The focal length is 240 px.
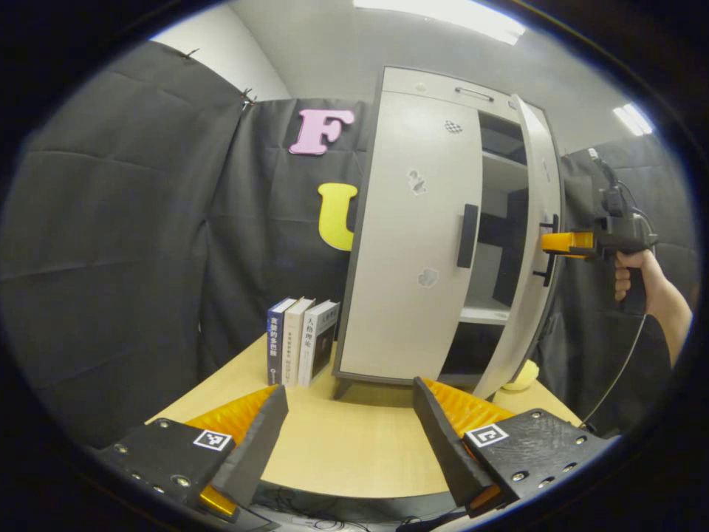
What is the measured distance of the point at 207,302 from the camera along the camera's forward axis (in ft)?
3.018

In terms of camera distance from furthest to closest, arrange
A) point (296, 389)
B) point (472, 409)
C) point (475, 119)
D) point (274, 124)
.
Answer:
point (274, 124) → point (296, 389) → point (475, 119) → point (472, 409)

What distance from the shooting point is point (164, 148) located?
547 mm

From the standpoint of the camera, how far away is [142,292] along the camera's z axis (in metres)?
0.558

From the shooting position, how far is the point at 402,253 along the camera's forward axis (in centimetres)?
50.0

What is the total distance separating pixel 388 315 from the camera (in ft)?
1.715

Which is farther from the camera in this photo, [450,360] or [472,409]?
[450,360]

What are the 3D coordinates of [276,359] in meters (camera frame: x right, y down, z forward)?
(-0.211, 0.291, 0.575)

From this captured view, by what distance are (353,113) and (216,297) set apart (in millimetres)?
1221

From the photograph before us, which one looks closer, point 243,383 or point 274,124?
point 243,383

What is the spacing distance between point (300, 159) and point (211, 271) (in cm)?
71.0

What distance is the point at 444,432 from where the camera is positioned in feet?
0.261

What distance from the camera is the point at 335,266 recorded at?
1.006m

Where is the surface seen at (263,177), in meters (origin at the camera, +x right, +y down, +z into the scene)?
(-0.419, -0.467, 0.968)

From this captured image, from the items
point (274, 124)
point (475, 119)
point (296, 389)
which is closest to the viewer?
point (475, 119)

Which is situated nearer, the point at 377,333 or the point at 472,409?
the point at 472,409

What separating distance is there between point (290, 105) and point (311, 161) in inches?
16.88

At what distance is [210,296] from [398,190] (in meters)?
0.939

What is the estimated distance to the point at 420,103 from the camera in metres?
0.444

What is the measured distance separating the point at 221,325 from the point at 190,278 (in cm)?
31.0

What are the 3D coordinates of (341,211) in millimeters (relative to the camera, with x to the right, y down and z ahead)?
(-54, -262, 979)

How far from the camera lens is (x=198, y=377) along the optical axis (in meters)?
0.781

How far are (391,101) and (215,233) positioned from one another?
35.79 inches
